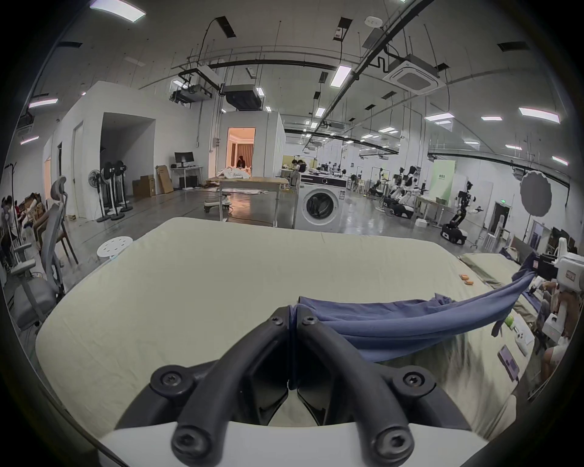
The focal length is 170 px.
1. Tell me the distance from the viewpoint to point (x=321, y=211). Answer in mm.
2306 millimeters
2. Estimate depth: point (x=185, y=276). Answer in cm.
50.8 centimeters
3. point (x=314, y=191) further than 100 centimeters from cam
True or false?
true
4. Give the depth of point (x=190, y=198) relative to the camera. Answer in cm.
402.0 centimeters
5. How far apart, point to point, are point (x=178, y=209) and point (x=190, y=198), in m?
1.103 meters
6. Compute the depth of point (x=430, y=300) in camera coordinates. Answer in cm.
48.1 centimeters
